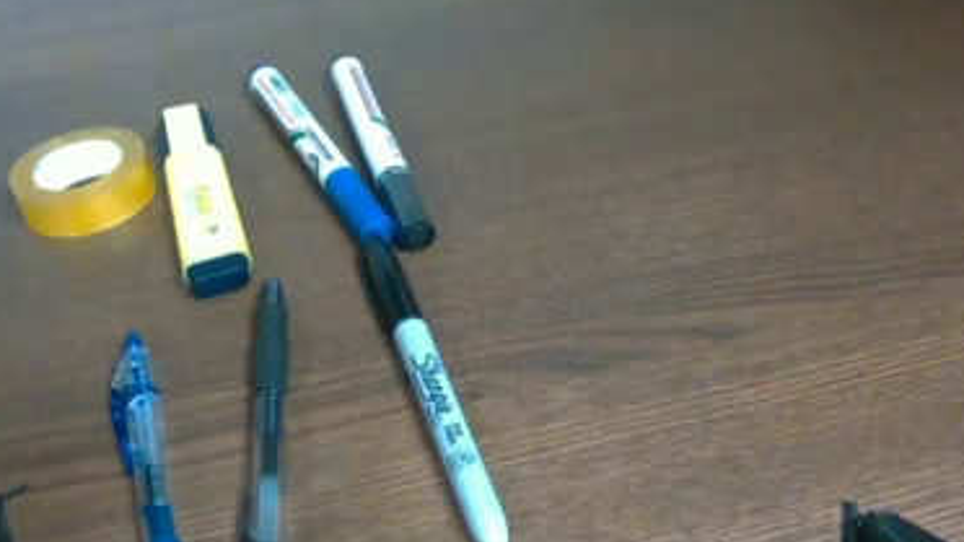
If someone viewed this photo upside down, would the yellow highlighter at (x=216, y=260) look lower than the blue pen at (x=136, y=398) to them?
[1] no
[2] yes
2
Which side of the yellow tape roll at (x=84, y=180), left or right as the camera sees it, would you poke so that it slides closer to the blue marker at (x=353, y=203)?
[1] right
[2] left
2
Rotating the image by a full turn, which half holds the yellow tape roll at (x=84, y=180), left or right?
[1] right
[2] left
2
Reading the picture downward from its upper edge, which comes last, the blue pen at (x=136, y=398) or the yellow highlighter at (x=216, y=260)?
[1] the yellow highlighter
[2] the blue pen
2
